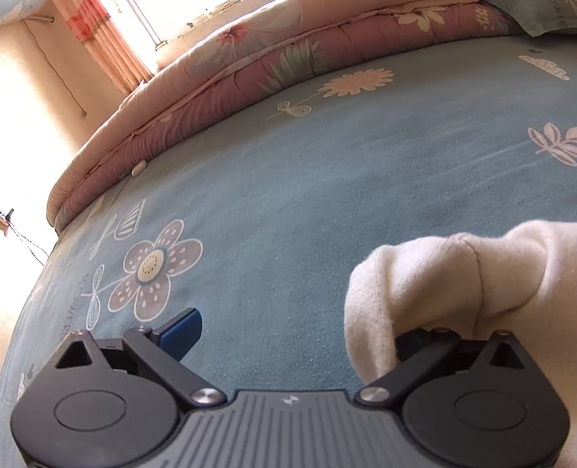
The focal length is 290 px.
Query: Compare pixel (78, 185) with pixel (239, 54): which one is closer to the camera? Answer in JSON.
Result: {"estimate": "pixel (239, 54)"}
Query: Pixel (443, 293) vs pixel (67, 273): is the first one farther from the camera? Answer in JSON.
Result: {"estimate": false}
Query: Quick one: depth of pixel (229, 68)? (in metres) Answer in JSON.
Result: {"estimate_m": 0.595}
Query: What's the distance from my viewpoint to pixel (247, 76)? (in metres) Answer in JSON.
Result: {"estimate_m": 0.598}
Query: Depth of pixel (182, 89) from the viewer? (in metres) Answer in JSON.
Result: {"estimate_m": 0.623}
Query: From pixel (67, 273), how far is pixel (239, 54)? (in metres) Answer in JSON.
Result: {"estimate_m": 0.640}
